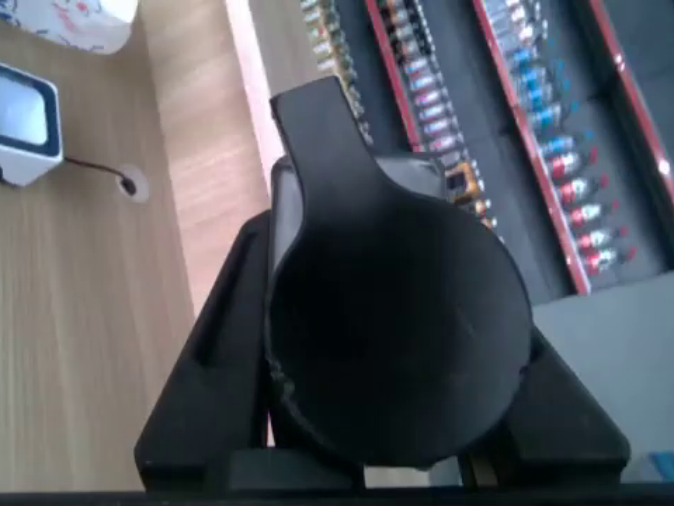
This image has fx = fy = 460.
* **pixel x=235, y=190 camera distance:** 64.4 centimeters.
* **pixel x=10, y=276 z distance from camera:** 41.8 centimeters.
* **z offset pixel x=62, y=89 from pixel x=79, y=323:** 8.0 centimeters.
* **distance from pixel x=235, y=190 to pixel x=141, y=210:** 13.3 centimeters.
* **direct distance pixel x=7, y=169–pixel x=10, y=276:** 10.2 centimeters.
* **farther from lens, pixel x=208, y=246 or pixel x=7, y=169:** Pixel x=208, y=246.
* **estimated 3D distance, pixel x=79, y=323 to pixel x=62, y=89:** 30.3 centimeters.
* **pixel x=141, y=210 depth:** 61.9 centimeters.
